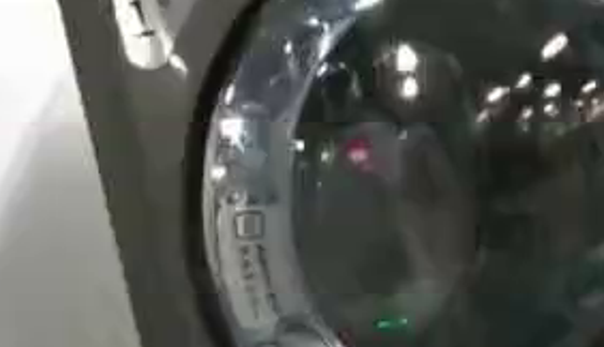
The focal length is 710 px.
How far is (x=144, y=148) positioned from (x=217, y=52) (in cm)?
10.3

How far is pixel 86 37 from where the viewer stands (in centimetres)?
62.6

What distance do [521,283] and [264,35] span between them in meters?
0.352

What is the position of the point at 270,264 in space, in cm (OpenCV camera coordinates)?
(-2.6, 7.9, 60.9)

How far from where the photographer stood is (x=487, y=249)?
0.698 metres

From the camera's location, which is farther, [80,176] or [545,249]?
[80,176]

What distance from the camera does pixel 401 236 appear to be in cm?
67.7

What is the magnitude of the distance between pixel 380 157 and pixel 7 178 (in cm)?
103.9

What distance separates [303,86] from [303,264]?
6.21 inches

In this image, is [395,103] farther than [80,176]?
No

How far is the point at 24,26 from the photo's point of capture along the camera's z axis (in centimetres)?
149.1

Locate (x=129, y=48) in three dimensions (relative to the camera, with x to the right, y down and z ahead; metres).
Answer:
(-0.143, -0.104, 0.602)

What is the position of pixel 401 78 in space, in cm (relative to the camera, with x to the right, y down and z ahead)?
(9.6, -9.1, 67.9)

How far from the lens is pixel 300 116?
24.85 inches

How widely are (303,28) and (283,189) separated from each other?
0.460 feet

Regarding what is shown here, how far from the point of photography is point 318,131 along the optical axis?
0.647 meters

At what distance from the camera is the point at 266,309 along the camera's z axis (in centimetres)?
60.5

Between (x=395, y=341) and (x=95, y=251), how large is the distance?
0.990 meters

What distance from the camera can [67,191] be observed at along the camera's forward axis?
1.502 metres

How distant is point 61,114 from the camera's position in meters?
1.506

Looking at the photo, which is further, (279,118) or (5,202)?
(5,202)
